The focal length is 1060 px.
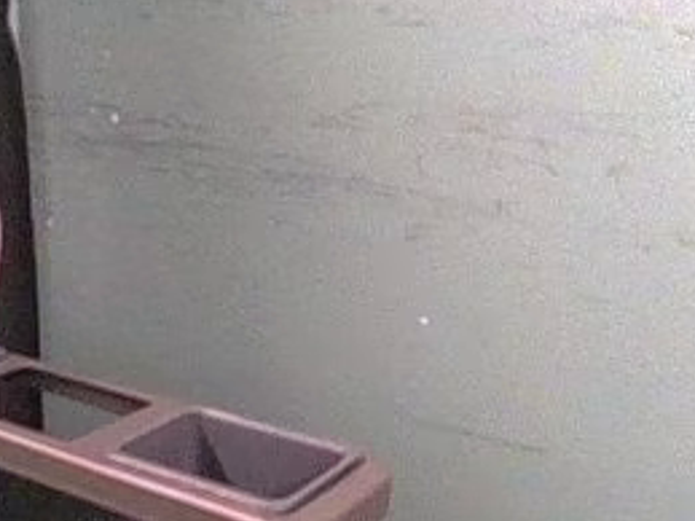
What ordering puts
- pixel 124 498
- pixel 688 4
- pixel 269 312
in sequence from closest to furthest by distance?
pixel 124 498 < pixel 688 4 < pixel 269 312

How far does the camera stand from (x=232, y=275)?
0.957 metres

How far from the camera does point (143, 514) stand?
298 millimetres

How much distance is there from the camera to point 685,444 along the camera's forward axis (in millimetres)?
811

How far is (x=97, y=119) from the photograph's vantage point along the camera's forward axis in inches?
39.01

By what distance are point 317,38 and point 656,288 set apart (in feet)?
1.058

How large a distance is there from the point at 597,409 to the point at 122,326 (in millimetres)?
452

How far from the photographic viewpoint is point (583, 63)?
0.791 m

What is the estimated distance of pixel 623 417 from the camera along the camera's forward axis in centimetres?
82.8

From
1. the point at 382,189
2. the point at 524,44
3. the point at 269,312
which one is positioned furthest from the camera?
the point at 269,312

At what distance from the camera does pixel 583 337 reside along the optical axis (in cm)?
82.9

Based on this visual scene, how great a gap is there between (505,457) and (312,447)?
1.875 ft

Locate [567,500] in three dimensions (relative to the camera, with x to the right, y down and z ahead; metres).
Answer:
(0.170, 0.189, 0.860)

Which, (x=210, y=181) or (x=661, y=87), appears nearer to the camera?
(x=661, y=87)

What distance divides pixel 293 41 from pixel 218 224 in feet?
0.578

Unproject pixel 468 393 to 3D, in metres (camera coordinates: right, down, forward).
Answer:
(0.095, 0.108, 0.879)

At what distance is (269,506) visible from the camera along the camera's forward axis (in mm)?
284

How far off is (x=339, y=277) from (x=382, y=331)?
2.28 inches

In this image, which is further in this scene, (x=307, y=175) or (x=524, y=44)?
(x=307, y=175)

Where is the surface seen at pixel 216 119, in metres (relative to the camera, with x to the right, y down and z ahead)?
(-0.116, -0.123, 0.933)

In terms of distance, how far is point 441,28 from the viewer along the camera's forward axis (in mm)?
830

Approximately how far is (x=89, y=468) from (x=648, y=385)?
588mm

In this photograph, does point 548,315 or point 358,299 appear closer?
point 548,315
